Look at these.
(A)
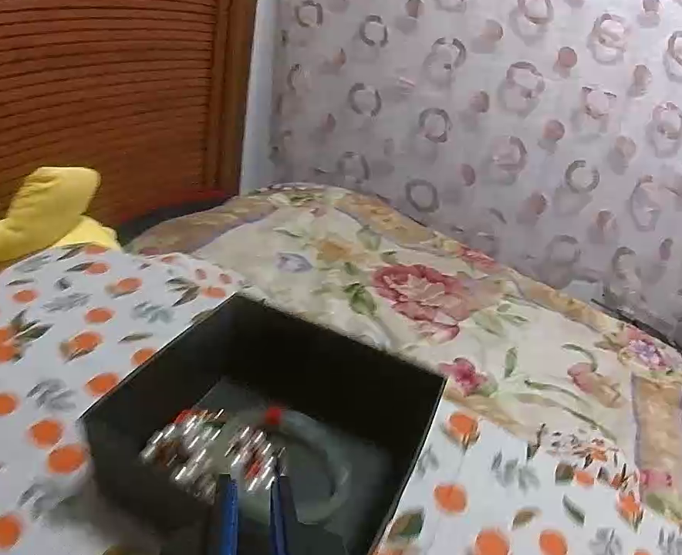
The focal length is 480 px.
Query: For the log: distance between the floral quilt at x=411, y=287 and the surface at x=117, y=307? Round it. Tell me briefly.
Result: Just about 0.85 m.
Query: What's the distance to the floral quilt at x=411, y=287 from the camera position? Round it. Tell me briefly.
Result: Depth: 1.11 m.
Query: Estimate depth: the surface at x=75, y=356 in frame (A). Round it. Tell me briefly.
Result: About 0.28 m.
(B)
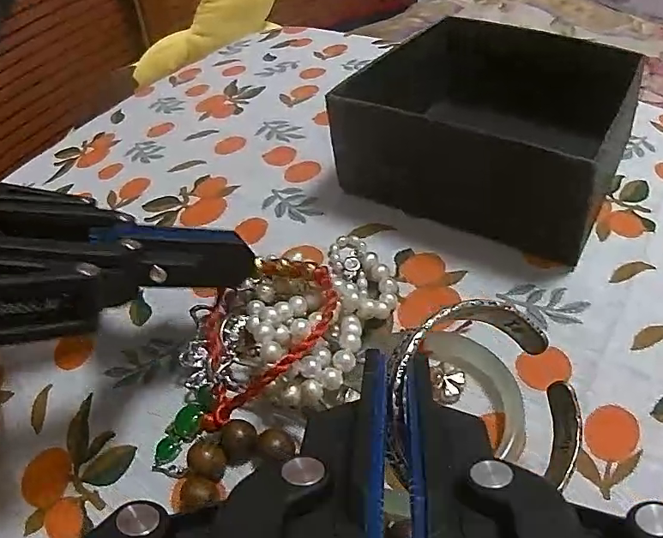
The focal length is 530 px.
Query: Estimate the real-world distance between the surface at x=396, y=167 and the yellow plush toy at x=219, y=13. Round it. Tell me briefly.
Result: Best guess: 0.48 m.
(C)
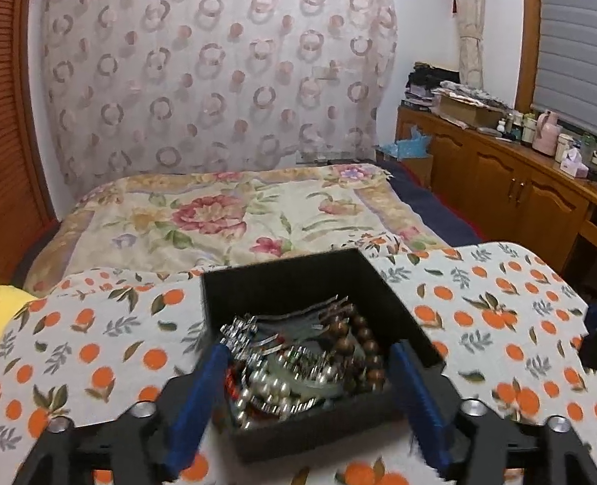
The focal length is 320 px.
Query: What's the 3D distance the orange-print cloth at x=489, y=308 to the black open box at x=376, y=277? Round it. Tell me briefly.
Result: Somewhere around 0.15 m.
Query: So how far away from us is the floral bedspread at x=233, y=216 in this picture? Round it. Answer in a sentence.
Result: I'd estimate 1.04 m.
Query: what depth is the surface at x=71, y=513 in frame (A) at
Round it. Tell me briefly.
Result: 0.18 m.
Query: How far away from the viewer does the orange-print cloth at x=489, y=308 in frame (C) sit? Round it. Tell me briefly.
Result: 0.28 m.
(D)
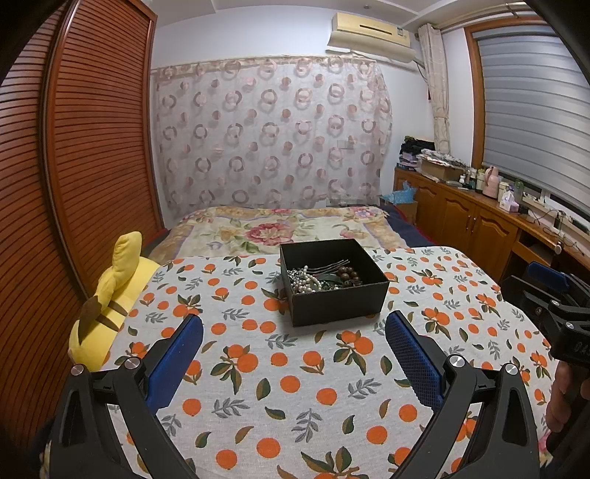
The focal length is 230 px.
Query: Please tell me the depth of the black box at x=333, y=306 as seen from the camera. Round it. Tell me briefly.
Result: About 0.28 m.
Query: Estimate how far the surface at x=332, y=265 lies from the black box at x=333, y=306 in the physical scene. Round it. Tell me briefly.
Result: Around 0.11 m.
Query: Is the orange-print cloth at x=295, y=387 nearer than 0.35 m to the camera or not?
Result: Yep
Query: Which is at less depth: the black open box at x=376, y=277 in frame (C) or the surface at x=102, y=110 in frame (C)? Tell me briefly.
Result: Going with the black open box at x=376, y=277 in frame (C).
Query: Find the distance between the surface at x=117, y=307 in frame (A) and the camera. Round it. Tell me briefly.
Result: Depth: 0.34 m.
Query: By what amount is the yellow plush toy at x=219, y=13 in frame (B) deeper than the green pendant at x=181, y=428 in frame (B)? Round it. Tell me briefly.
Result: Looks like 0.41 m.
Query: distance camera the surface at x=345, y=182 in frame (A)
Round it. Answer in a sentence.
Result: The depth is 2.21 m.
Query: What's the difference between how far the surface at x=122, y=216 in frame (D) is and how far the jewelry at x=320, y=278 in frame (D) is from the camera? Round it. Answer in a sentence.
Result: The gap is 0.44 m.
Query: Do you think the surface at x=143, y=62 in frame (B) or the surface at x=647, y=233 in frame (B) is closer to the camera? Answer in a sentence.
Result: Pretty sure it's the surface at x=647, y=233 in frame (B).
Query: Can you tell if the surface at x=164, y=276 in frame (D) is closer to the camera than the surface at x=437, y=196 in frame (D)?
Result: Yep
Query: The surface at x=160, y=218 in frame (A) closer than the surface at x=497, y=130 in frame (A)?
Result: Yep
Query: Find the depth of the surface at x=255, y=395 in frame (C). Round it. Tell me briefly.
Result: 0.18 m.
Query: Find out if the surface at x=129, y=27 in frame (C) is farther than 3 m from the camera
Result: Nope
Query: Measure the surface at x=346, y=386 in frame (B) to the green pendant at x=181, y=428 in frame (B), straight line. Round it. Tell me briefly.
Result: 0.07 m or so.
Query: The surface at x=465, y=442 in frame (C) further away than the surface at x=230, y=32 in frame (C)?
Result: Nope
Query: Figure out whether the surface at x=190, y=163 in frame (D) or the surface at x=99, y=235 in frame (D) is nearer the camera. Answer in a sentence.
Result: That would be the surface at x=99, y=235 in frame (D).
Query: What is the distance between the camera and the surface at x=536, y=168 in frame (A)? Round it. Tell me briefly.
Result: Roughly 1.84 m from the viewpoint.
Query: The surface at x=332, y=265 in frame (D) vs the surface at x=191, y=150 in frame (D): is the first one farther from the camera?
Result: Nope
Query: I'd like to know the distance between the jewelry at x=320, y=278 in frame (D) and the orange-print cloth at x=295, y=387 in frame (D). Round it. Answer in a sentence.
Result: I get 0.18 m.
